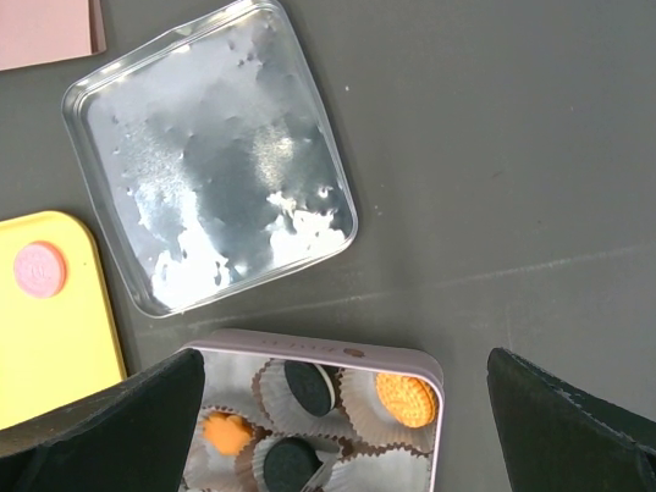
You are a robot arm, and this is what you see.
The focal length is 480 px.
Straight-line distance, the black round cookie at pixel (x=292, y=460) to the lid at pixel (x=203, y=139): 23.8 centimeters.
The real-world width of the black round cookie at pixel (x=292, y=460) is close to 3.4 centimeters.
